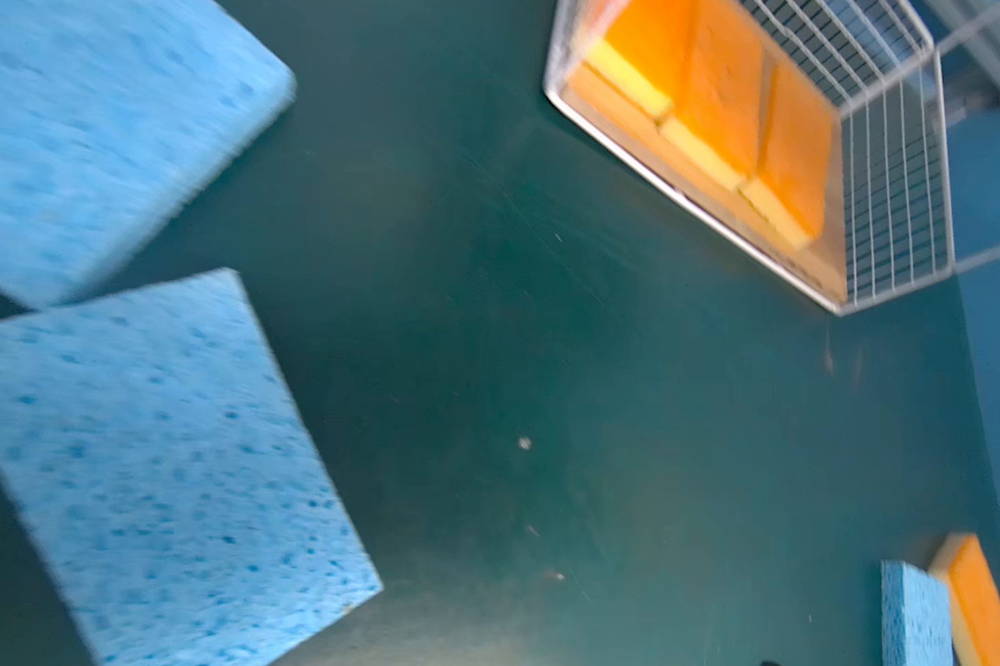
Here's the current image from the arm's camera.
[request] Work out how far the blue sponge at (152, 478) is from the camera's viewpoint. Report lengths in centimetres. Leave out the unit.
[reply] 14.0
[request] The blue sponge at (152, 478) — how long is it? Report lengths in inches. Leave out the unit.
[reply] 4.6
